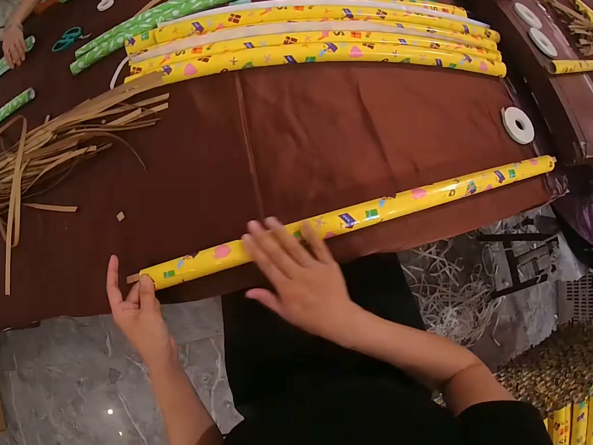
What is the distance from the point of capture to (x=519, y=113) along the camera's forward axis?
0.426 m

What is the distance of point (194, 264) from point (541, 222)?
108.4cm

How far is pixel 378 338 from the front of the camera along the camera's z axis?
1.057 feet

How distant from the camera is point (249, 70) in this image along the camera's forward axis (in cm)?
43.3

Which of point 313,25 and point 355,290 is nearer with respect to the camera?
point 313,25

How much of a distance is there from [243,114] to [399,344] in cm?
37.6

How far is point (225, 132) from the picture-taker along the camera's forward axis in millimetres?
412

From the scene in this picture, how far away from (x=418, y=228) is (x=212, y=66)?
15.44 inches

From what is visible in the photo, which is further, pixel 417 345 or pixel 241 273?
pixel 241 273

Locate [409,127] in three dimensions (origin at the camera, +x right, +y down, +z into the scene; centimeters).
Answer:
(17.4, -14.9, 42.4)

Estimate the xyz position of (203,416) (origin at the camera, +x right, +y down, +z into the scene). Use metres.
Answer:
(-0.126, 0.259, 0.328)

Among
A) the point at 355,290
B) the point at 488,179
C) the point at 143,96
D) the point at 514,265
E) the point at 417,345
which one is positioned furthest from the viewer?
the point at 514,265

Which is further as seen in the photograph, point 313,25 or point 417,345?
point 313,25

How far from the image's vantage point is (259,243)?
13.53 inches

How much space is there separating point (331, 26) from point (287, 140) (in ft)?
0.748

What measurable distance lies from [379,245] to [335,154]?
0.461 ft

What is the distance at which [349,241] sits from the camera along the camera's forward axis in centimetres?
38.0

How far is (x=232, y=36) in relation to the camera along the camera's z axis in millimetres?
417

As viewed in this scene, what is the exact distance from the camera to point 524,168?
0.385m

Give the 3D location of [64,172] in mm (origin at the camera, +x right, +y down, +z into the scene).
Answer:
(-384, -93, 383)

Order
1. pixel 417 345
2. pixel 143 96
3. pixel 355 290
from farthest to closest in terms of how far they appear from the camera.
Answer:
pixel 355 290
pixel 143 96
pixel 417 345

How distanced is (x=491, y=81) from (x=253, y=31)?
0.452m

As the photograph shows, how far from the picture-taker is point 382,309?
55.0cm
